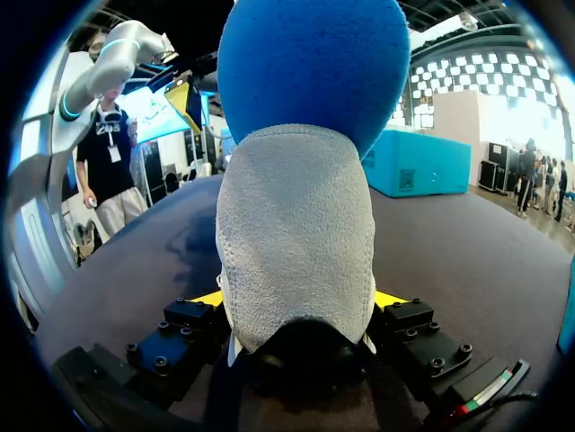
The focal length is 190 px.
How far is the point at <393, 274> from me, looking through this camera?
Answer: Looks like 16.2 centimetres.
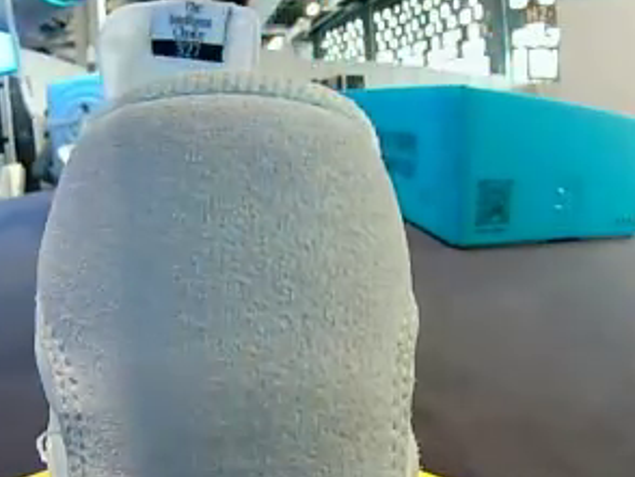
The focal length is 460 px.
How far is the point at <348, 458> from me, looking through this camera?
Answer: Looks like 7.1 centimetres.
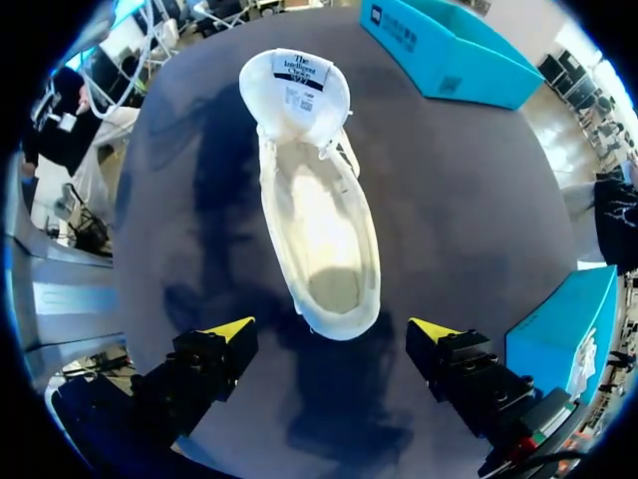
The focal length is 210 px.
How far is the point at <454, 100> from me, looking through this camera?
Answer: Looks like 27.4 centimetres.
